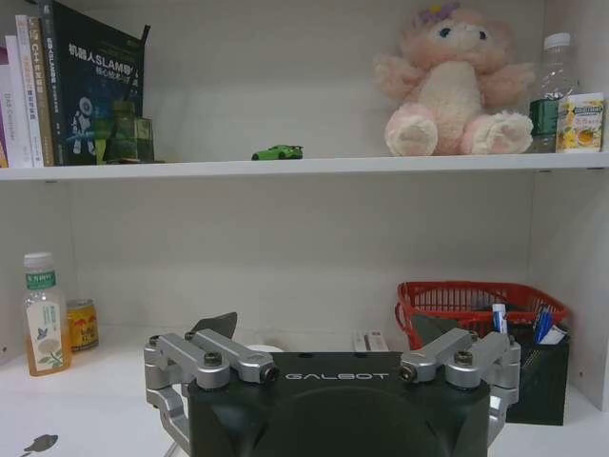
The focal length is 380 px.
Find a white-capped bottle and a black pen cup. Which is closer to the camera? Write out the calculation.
White-capped bottle: pixel (43, 314), depth ≈ 61.6 cm
Black pen cup: pixel (537, 366), depth ≈ 47.1 cm
Compare the depths: 47.1 < 61.6
Closer to the camera: black pen cup
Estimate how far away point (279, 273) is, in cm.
78.3
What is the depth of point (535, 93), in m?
0.566
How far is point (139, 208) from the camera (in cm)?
80.5
